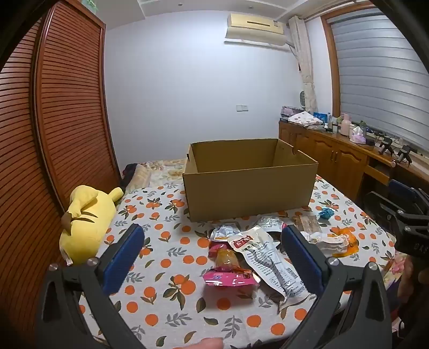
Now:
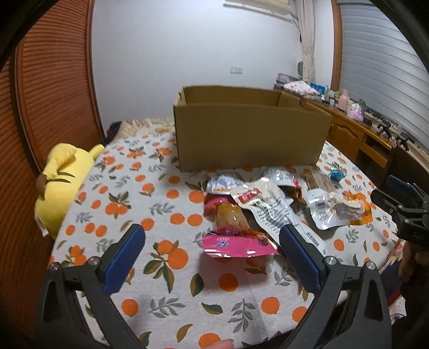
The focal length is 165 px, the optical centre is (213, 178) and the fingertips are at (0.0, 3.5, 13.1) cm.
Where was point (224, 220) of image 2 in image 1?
[220, 261]
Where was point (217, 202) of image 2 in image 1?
[217, 247]
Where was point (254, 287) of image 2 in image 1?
[242, 308]
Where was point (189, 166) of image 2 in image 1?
[198, 218]
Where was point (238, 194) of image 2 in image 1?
[233, 241]
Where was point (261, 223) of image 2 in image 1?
[249, 262]
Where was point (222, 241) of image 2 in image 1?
[217, 275]
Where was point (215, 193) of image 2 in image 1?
[217, 241]
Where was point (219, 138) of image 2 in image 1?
[220, 197]
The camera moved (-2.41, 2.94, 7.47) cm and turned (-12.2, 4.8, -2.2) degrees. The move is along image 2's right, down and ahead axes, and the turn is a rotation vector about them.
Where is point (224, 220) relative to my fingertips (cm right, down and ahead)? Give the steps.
Same point in image 1: (220, 261)
Lens distortion: small
Without the rotation = (220, 261) rotated by (12.2, -4.8, 2.2) degrees = (204, 221)
Disparity in x = 204 - 224 = -20 px
Pixels from centre = 204 - 213 = -9 px
Depth = (focal length * move right - pixels from centre * move ahead) / disparity = (165 * (-2.41) - (-9) * 7.47) / (-20) = (-397.65 - (-67.23)) / (-20) = -330.42 / (-20) = 16.5 cm
Right of the camera = (x - centre x) * depth / focal length = (224 - 213) * 16.5 / 165 = 1.1 cm
Down from the camera = (y - centre y) * depth / focal length = (220 - 178) * 16.5 / 165 = 4.2 cm
Offset = (right, down, depth) - fingertips = (1.1, 4.2, 16.5) - (0.0, 3.5, 13.1) = (1.1, 0.7, 3.4) cm
Would the fingertips close on that exact spot? no
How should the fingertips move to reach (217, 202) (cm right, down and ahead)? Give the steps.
Same point in image 1: (217, 247)
Lens distortion: small
Without the rotation = (217, 247) rotated by (12.2, -4.8, 2.2) degrees = (201, 208)
Disparity in x = 201 - 217 = -16 px
Pixels from centre = 201 - 213 = -12 px
Depth = (focal length * move right - pixels from centre * move ahead) / disparity = (165 * (-2.41) - (-12) * 7.47) / (-16) = (-397.65 - (-89.64)) / (-16) = -308.01 / (-16) = 19.3 cm
Right of the camera = (x - centre x) * depth / focal length = (217 - 213) * 19.3 / 165 = 0.5 cm
Down from the camera = (y - centre y) * depth / focal length = (202 - 178) * 19.3 / 165 = 2.8 cm
Offset = (right, down, depth) - fingertips = (0.5, 2.8, 19.3) - (0.0, 3.5, 13.1) = (0.5, -0.7, 6.2) cm
Would the fingertips close on that exact spot? no
